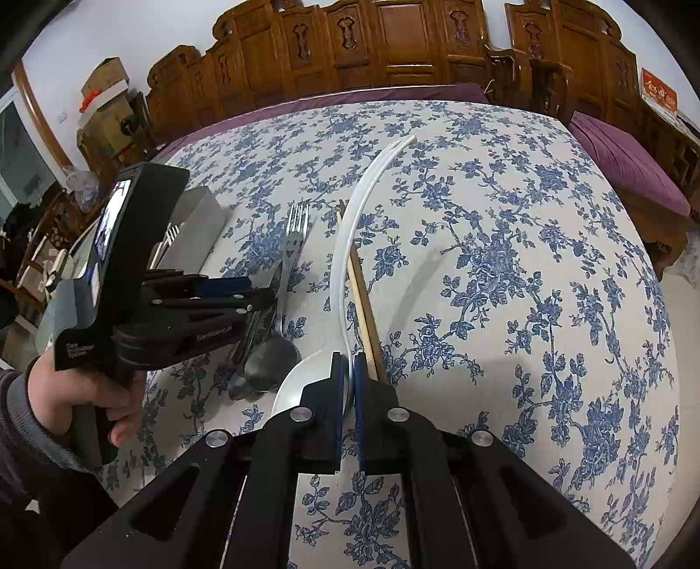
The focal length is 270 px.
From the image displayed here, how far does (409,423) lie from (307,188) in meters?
0.32

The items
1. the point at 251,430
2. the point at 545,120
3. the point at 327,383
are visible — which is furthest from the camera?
the point at 545,120

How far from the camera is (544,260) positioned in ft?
0.66

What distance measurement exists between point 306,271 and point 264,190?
7.03 inches

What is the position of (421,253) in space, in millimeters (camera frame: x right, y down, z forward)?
(64, -38, 232)

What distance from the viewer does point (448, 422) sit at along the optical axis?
0.15m

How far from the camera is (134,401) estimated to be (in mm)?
132

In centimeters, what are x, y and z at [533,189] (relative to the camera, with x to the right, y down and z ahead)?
(22.2, -12.8, 25.1)

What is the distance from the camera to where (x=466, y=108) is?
1.328 ft

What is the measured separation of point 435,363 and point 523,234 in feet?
0.52

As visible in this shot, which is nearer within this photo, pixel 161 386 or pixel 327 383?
pixel 327 383

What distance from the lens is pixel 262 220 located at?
0.31m

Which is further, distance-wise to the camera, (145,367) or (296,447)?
(145,367)

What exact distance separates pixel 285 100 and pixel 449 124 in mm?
1069

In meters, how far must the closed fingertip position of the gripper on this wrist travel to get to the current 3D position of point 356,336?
0.07

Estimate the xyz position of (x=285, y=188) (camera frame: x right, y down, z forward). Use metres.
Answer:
(-0.086, -0.144, 0.339)

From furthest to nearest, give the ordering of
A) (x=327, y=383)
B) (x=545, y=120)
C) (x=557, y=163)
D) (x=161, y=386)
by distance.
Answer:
1. (x=545, y=120)
2. (x=557, y=163)
3. (x=161, y=386)
4. (x=327, y=383)

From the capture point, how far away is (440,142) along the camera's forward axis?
335 mm

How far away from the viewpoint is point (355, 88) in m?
0.94

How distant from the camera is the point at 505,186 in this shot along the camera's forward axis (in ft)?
0.85

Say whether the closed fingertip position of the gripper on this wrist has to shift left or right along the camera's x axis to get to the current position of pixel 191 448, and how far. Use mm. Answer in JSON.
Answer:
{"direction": "left", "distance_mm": 46}

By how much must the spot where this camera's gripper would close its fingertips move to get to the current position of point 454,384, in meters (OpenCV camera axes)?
(0.071, 0.024, 0.038)

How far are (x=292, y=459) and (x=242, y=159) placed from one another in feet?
1.73

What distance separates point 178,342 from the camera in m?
0.12

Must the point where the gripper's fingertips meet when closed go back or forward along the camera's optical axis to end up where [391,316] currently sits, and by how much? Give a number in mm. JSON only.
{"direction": "forward", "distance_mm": 76}

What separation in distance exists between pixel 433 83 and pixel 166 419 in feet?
4.25

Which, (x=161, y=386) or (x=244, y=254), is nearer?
(x=161, y=386)
